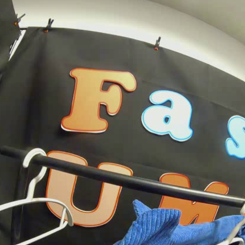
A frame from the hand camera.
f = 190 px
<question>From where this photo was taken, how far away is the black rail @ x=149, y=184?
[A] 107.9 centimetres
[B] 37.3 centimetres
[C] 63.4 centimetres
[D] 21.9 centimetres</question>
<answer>D</answer>
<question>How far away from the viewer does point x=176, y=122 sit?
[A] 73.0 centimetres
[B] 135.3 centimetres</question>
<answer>A</answer>
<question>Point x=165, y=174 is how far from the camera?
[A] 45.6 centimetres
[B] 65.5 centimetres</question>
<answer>B</answer>
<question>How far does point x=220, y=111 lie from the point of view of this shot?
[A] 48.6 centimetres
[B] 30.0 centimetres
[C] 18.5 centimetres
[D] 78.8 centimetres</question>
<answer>D</answer>
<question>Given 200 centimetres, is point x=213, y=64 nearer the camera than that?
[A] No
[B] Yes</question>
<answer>B</answer>
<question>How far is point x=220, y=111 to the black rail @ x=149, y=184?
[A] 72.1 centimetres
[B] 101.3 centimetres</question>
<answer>A</answer>
